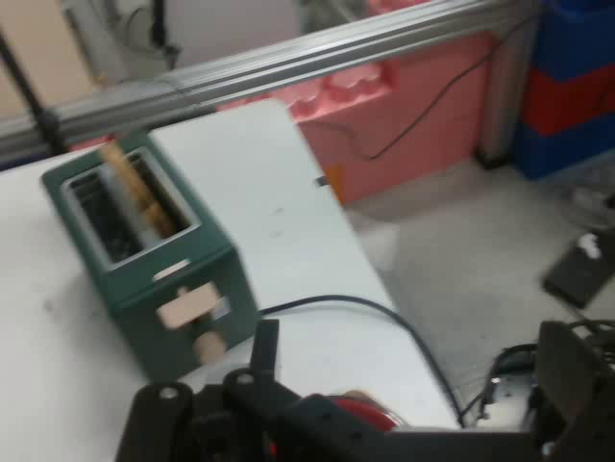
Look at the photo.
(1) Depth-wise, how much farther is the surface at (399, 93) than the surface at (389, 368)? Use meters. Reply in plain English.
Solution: Estimated 1.11 m.
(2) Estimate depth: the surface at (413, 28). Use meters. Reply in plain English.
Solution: 1.27 m, roughly.
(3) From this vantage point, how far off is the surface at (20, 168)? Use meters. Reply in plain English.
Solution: I'd say 0.86 m.
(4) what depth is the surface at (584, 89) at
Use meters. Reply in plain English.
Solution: Looks like 1.76 m.
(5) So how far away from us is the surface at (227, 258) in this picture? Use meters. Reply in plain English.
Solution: The camera is 0.52 m from the surface at (227, 258).
